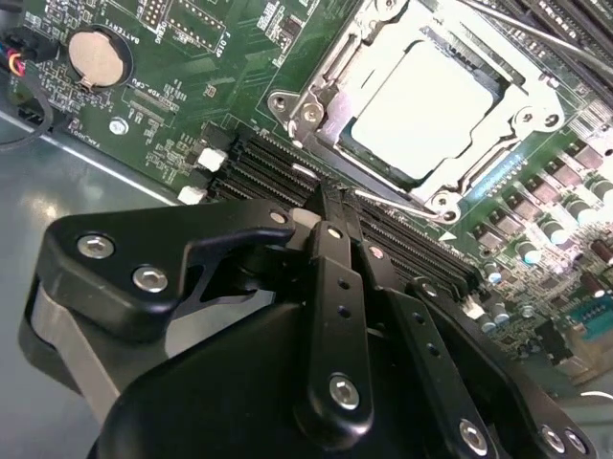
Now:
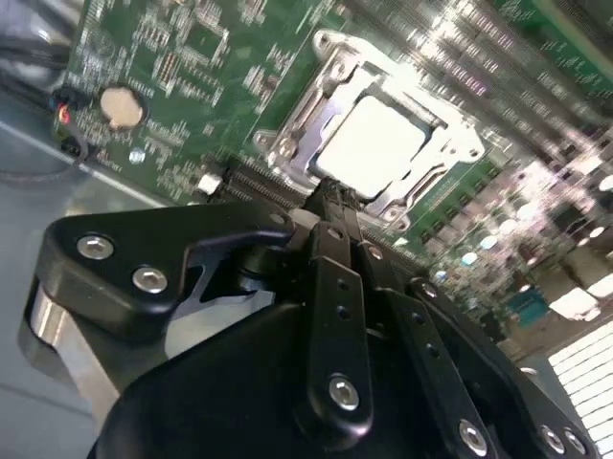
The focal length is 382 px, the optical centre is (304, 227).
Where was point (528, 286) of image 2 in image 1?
[602, 291]
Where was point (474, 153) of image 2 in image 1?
[554, 121]
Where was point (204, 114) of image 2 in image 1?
[205, 69]
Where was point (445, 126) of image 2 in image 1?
[521, 83]
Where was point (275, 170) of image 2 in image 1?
[296, 143]
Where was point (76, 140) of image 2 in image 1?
[38, 103]
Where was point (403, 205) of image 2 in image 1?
[456, 190]
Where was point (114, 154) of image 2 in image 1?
[90, 124]
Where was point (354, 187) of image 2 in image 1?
[397, 166]
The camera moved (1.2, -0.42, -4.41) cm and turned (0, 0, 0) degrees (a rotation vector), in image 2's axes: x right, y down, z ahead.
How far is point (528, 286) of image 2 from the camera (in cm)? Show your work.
Match in image 1: (602, 291)
Lens distortion: small
Corrected for the turn = (602, 291) rotated by (0, 0, 0) degrees = (602, 291)
Disparity in x = 602 - 528 = 74 px
Pixels from centre = 602 - 304 = 298 px
Depth = (focal length * move right - pixels from centre * move ahead) / disparity = (382 * 1.2 - 298 * (-4.41)) / 74 = (458.4 - (-1314.18)) / 74 = 1772.58 / 74 = 24.0 cm
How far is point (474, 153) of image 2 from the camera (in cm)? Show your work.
Match in image 1: (554, 121)
Lens distortion: small
Corrected for the turn = (554, 121) rotated by (0, 0, 0) degrees = (554, 121)
Disparity in x = 554 - 474 = 80 px
Pixels from centre = 554 - 304 = 250 px
Depth = (focal length * move right - pixels from centre * move ahead) / disparity = (382 * 1.2 - 250 * (-4.41)) / 80 = (458.4 - (-1102.5)) / 80 = 1560.9 / 80 = 19.5 cm
